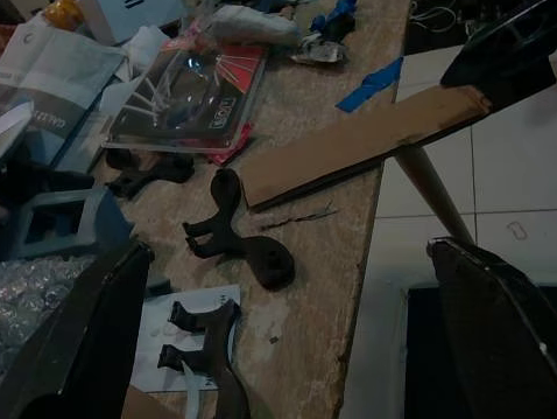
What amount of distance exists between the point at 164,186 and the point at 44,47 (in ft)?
0.833

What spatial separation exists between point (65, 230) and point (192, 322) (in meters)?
0.122

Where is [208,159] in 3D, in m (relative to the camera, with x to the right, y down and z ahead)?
(-0.053, -0.038, 0.354)

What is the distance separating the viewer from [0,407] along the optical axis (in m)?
0.068

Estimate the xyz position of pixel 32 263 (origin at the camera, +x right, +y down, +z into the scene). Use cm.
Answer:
(-12.5, 2.7, 23.6)

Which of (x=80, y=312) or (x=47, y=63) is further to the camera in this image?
(x=47, y=63)

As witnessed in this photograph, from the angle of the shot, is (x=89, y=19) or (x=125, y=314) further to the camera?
(x=89, y=19)

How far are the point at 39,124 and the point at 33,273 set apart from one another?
0.246m

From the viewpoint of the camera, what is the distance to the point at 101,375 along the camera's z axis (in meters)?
0.077

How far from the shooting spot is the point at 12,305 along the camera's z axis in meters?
0.231

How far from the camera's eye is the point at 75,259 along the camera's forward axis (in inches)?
10.66

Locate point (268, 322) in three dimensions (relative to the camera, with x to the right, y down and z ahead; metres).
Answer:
(-0.005, 0.055, 0.233)

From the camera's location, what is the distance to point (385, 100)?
32.4 cm

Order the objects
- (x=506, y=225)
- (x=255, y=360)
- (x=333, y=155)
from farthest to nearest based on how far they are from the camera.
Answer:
(x=506, y=225)
(x=333, y=155)
(x=255, y=360)

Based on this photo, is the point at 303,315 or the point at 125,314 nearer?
the point at 125,314

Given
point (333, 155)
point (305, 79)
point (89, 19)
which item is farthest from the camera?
point (89, 19)

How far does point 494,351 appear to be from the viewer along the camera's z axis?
83mm

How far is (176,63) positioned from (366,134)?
205mm

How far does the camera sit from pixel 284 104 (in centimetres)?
36.8

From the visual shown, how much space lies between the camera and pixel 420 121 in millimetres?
277

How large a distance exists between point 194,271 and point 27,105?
25.0cm

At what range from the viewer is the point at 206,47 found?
0.420 m

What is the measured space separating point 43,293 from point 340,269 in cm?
15.1
